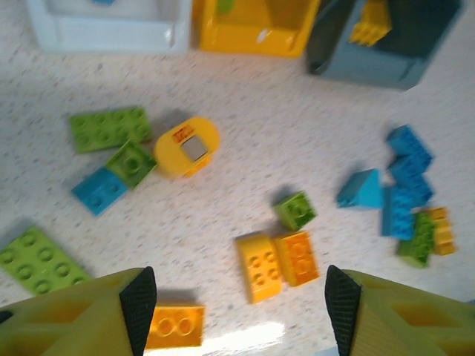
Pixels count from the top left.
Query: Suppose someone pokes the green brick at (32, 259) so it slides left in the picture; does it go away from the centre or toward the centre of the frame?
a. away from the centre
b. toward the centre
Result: a
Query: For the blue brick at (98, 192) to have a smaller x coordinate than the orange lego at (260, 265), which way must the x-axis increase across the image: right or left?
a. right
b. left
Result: a
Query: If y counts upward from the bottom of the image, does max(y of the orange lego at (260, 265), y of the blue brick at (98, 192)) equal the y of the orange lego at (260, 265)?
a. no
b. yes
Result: a
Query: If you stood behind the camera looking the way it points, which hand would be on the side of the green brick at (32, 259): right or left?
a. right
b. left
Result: b
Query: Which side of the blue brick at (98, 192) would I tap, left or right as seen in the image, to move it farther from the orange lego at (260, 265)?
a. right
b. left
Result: a
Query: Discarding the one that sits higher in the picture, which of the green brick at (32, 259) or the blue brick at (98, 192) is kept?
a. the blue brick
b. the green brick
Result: b
